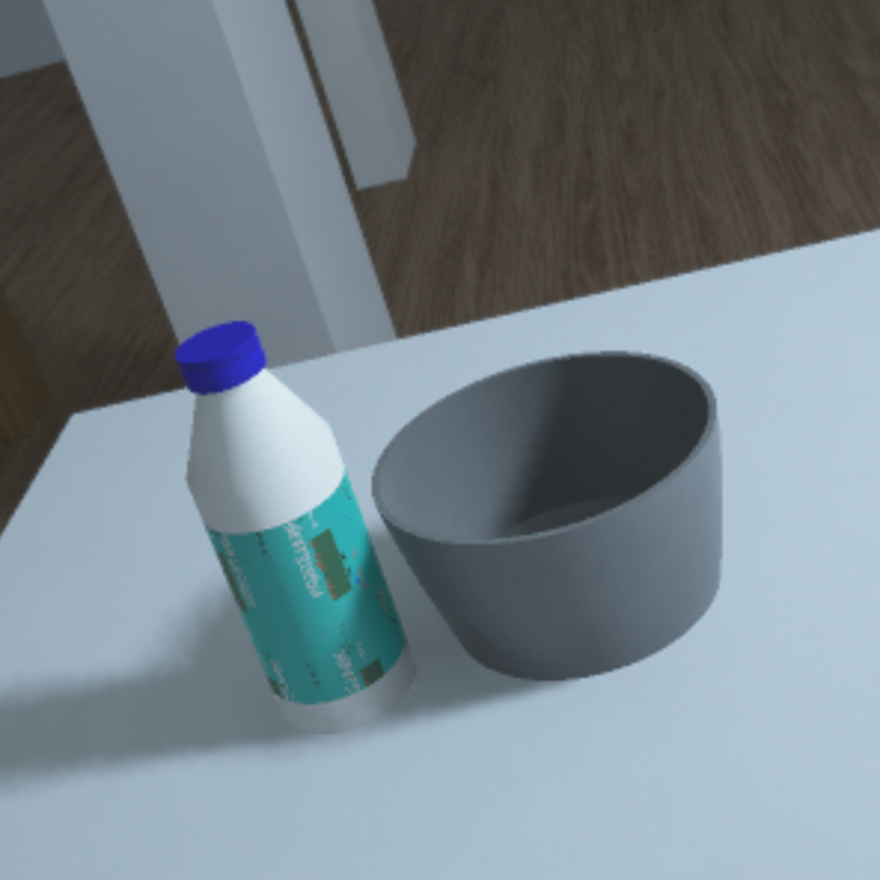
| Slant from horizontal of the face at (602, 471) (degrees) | 78 |
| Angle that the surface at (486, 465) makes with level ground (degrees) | 79 |
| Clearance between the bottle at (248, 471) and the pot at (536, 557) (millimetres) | 6 |
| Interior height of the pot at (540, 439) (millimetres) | 64 |
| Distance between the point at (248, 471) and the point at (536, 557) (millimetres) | 106 |
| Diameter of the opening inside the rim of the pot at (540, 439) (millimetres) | 131 |
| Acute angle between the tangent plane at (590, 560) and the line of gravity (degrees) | 8 |
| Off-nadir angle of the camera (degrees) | 63 |
